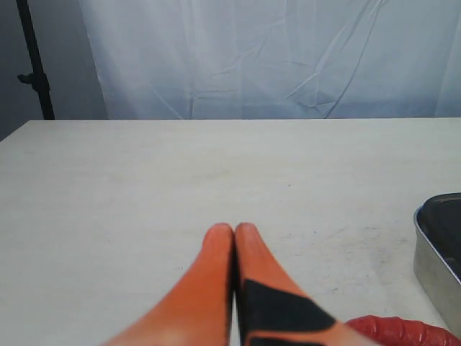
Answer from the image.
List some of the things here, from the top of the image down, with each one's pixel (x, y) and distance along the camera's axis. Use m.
translucent plastic sheet: [163, 59], 0.702 m
black metal pole: [38, 80], 0.709 m
silver metal container: [434, 272], 0.301 m

